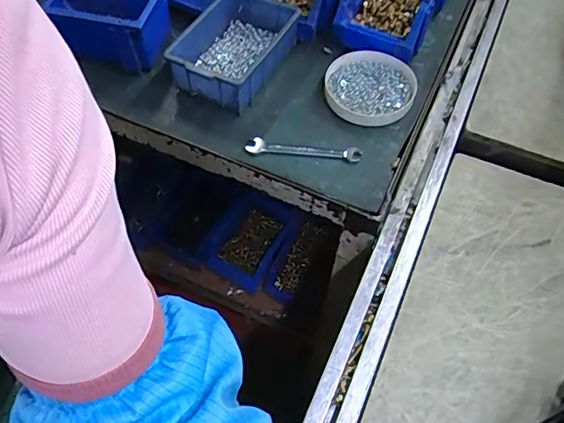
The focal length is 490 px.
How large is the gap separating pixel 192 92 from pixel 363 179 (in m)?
0.219

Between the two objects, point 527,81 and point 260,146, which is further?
point 527,81

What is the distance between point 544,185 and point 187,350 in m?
0.436

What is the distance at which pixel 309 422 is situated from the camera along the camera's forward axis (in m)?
0.398

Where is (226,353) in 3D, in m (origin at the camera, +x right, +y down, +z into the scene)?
(-0.034, 0.086, 0.296)

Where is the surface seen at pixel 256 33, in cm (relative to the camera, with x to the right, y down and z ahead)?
(-3.2, -22.1, 60.6)

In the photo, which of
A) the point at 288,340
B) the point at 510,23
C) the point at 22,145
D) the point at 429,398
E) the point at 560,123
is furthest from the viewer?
the point at 288,340

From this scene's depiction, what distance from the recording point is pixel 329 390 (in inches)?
16.30

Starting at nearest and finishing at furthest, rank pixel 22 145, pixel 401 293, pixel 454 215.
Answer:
1. pixel 22 145
2. pixel 401 293
3. pixel 454 215

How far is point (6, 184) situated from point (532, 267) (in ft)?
1.515

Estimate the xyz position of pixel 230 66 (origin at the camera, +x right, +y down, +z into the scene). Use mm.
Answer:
(-62, -173, 581)

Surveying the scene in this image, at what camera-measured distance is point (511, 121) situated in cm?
58.3

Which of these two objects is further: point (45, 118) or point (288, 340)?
point (288, 340)

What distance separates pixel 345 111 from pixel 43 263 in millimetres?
405

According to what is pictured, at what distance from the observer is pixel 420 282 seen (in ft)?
1.537

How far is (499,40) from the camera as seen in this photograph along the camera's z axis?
0.664 metres

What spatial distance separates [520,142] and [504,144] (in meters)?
0.017

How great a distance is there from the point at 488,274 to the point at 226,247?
0.512 m

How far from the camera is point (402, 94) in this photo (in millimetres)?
562

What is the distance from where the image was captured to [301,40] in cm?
60.0

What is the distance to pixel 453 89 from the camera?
0.616m

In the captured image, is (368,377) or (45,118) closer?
(45,118)

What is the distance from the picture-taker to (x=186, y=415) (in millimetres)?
257
